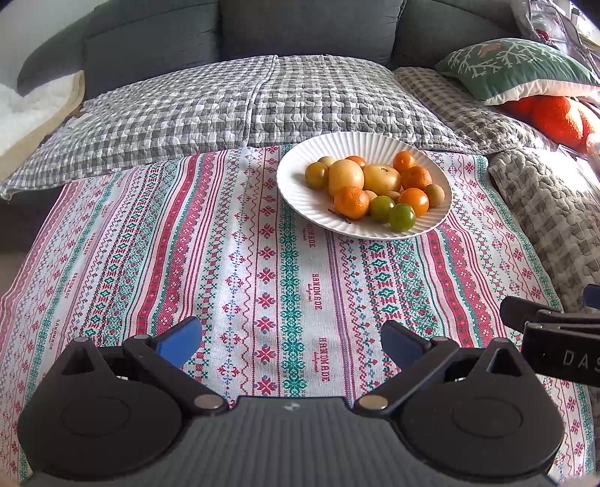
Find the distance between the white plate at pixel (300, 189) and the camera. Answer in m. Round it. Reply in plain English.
Close to 0.32 meters.

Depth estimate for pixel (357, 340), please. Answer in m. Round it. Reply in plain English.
0.23 meters.

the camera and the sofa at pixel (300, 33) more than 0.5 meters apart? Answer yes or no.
yes

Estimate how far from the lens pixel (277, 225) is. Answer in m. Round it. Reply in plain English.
Its depth is about 0.31 meters.

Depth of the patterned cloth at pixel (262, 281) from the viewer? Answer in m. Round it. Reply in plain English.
About 0.28 meters from the camera.

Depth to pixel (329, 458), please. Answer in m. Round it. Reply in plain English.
About 0.04 meters.

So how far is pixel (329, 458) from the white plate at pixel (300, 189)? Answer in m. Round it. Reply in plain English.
That's roughly 0.30 meters.

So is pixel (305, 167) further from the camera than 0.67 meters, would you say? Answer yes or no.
no

